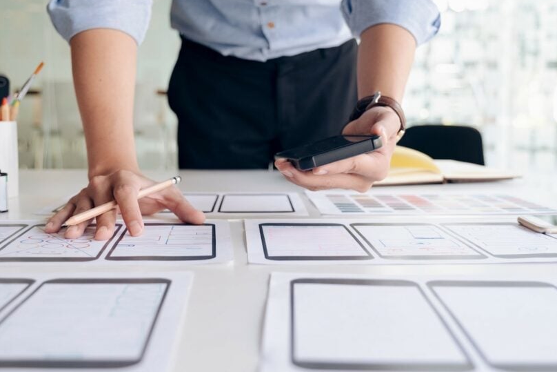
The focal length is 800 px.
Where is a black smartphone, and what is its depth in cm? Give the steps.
Pixel: (329, 150)
Edge pixels: (276, 158), (380, 140)
Size in pixels = sqrt((380 - 276)^2 + (158 - 140)^2) = 106 px
Real size: about 11.4 cm
Distance = focal length * real size / size in pixels = 800 * 11.4 / 106 = 86.0 cm
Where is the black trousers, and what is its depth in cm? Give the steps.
Pixel: (258, 103)
Edge pixels: (178, 119), (356, 85)
Size in pixels = sqrt((356 - 178)^2 + (119 - 85)^2) = 181 px
Real size: about 32.1 cm
Distance = focal length * real size / size in pixels = 800 * 32.1 / 181 = 141.9 cm
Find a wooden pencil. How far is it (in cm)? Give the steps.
Pixel: (113, 203)
Edge pixels: (65, 224), (180, 179)
Size in pixels = sqrt((180 - 65)^2 + (224 - 179)^2) = 123 px
Real size: about 13.3 cm
Distance = focal length * real size / size in pixels = 800 * 13.3 / 123 = 86.5 cm
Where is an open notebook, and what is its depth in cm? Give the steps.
Pixel: (436, 170)
Edge pixels: (391, 167), (520, 175)
Size in pixels = sqrt((520 - 391)^2 + (175 - 167)^2) = 129 px
Real size: about 20.2 cm
Distance = focal length * real size / size in pixels = 800 * 20.2 / 129 = 125.3 cm
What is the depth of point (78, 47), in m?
1.08
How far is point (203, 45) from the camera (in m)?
1.42
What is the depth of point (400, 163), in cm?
127.2
